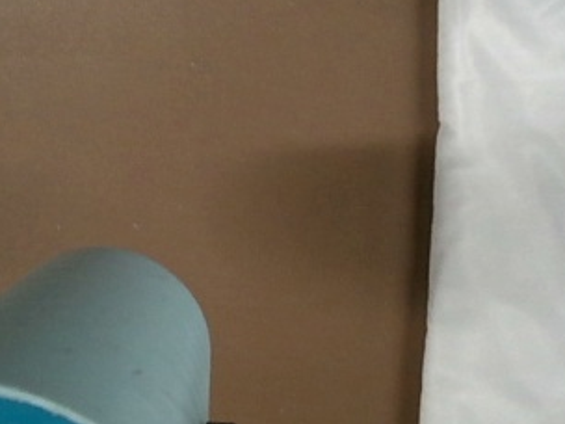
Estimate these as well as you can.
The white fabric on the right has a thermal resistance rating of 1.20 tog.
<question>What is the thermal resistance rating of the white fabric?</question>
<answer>The white fabric is rated at 1.20 tog.</answer>
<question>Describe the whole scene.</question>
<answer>A plain brown surface fills most of the view, with a soft shadow near the middle. A rounded, pale blue-grey object with a white edge and a brighter blue area is cut off at the lower left. White, slightly shiny fabric runs down the right side.</answer>
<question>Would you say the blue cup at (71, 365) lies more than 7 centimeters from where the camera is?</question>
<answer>Yep.</answer>
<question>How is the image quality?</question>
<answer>Dim, soft and slightly grainy</answer>
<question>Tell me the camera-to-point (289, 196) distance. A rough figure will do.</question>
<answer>About 33 centimeters.</answer>
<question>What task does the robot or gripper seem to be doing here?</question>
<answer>It isn't clear, but the camera may be moving over a brown surface near a rounded object and a white cloth.</answer>
